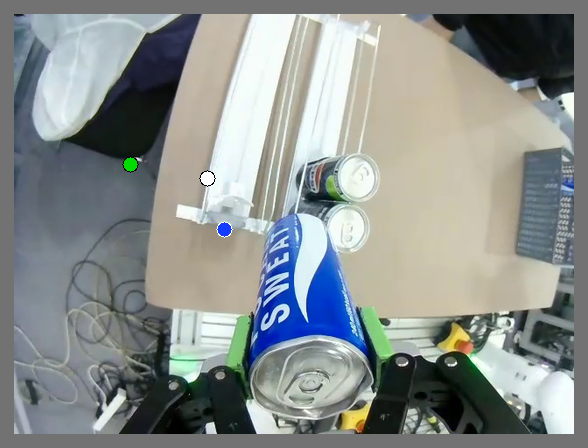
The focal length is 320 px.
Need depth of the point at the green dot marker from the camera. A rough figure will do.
The depth is 120 cm.
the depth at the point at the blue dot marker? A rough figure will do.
Approximately 44 cm.
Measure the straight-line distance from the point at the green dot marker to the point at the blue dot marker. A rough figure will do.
Just about 102 cm.
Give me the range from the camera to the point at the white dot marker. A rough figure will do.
Depth: 42 cm.
